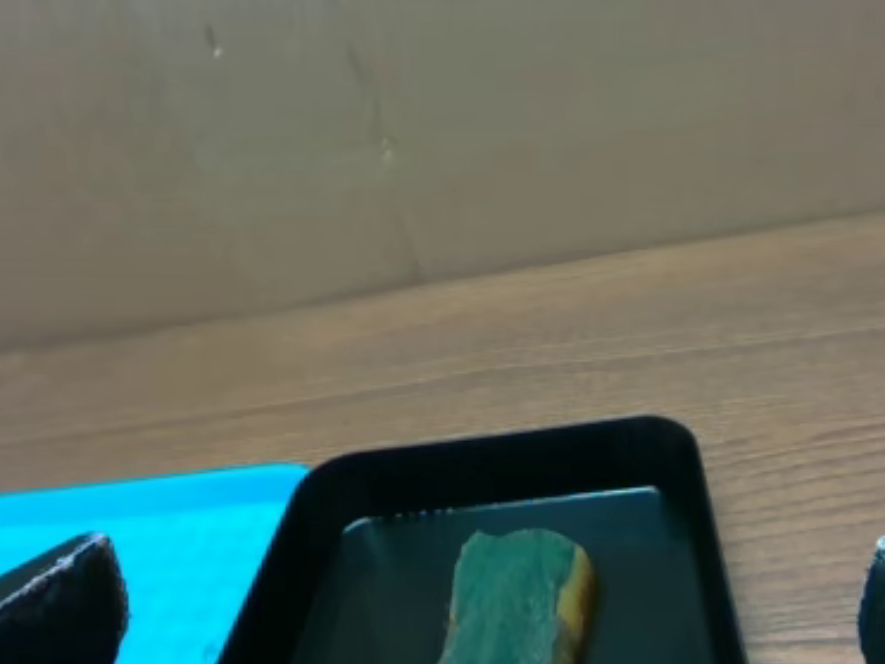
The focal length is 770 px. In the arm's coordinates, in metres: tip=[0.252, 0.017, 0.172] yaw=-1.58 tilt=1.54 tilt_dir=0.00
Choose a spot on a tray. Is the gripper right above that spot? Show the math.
Tray: pixel (334, 646)
Spot straight below the gripper: below the image
Error right in the image: about -0.107 m
Error up in the image: about 0.155 m
Image right, in the arm's axes = (cos(yaw), sin(yaw)) = (cos(-1.58), sin(-1.58)) = (-0.009, -1.000)
Image up, in the arm's axes = (-sin(yaw), cos(yaw)) = (1.000, -0.009)
Move = error right * image right + error up * image up = -0.107 * (-0.009, -1.000) + 0.155 * (1.000, -0.009) = (0.156, 0.106) m
Target = tip + move = (0.252, 0.017) + (0.156, 0.106) = (0.408, 0.123) m
Length of the move = sqrt(0.156^2 + 0.106^2) = 0.189 m
Lined up (within 0.02 m)? 0.189 >= 0.02, so no
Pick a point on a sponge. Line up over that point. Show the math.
Sponge: pixel (524, 574)
Spot straight below the gripper: below the image
Error right in the image: about -0.020 m
Error up in the image: about 0.151 m
Image right, in the arm's axes = (cos(yaw), sin(yaw)) = (cos(-1.58), sin(-1.58)) = (-0.009, -1.000)
Image up, in the arm's axes = (-sin(yaw), cos(yaw)) = (1.000, -0.009)
Move = error right * image right + error up * image up = -0.020 * (-0.009, -1.000) + 0.151 * (1.000, -0.009) = (0.151, 0.019) m
Target = tip + move = (0.252, 0.017) + (0.151, 0.019) = (0.403, 0.036) m
Length of the move = sqrt(0.151^2 + 0.019^2) = 0.152 m
Lined up before moving (within 0.02 m)? 0.152 >= 0.02, so no
